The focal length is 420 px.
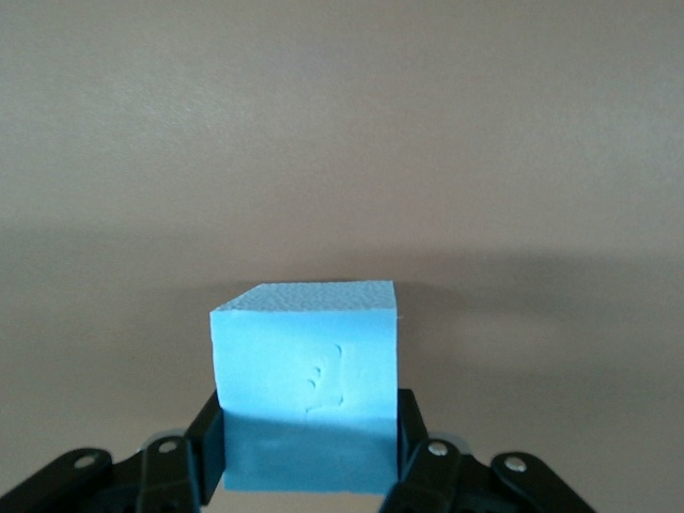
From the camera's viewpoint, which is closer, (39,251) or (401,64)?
(401,64)

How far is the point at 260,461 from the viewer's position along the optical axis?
137 millimetres

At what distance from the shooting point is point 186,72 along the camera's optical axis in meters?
0.20

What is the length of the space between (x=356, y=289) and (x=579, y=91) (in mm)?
138

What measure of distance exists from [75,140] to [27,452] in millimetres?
177

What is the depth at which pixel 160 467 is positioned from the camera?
0.10 m

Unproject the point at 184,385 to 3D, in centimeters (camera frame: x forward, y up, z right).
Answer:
(22.1, -6.8, -8.6)

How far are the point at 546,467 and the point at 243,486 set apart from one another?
95mm

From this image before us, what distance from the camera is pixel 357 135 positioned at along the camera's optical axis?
0.645 feet

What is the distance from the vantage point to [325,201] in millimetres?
202

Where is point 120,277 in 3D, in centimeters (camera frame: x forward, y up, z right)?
(21.3, -1.0, -11.7)

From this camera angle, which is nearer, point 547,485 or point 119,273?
point 547,485

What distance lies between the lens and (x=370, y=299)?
148 mm

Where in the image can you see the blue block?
(306, 385)

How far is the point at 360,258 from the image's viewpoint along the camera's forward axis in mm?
206

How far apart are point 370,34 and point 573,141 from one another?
0.11 meters

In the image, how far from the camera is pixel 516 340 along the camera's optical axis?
0.686ft

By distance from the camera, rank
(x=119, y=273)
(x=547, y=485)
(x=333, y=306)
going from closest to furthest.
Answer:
1. (x=547, y=485)
2. (x=333, y=306)
3. (x=119, y=273)
